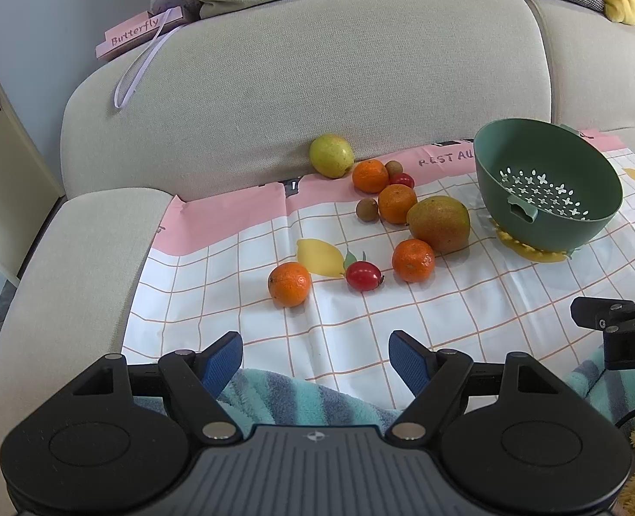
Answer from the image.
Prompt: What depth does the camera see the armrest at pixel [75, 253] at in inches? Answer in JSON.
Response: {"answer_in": 15.0}

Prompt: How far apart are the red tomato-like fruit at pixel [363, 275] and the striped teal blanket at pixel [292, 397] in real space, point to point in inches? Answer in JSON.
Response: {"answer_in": 6.4}

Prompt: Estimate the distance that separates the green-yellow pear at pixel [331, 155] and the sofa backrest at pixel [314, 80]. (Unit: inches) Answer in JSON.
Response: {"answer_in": 4.9}

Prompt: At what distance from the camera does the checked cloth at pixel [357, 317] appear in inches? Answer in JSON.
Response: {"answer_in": 12.0}

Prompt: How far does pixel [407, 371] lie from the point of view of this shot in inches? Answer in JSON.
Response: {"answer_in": 4.5}

